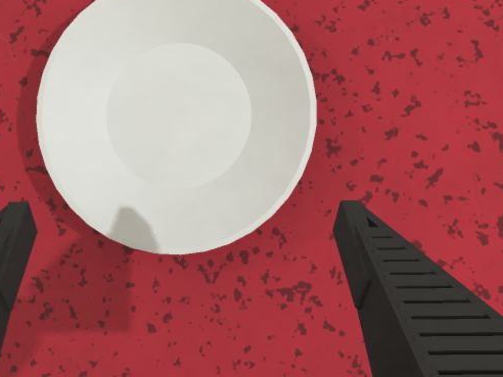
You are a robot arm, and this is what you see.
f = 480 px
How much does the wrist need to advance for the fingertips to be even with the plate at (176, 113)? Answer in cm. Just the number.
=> 11.4
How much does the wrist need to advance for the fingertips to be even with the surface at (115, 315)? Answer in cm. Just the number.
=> 4.6
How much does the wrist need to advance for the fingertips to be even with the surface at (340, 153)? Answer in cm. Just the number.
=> 9.6
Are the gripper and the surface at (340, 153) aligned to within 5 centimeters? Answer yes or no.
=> no
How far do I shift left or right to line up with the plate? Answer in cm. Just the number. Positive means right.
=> -0.7
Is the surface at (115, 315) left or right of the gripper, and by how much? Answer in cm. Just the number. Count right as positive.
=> -4.2
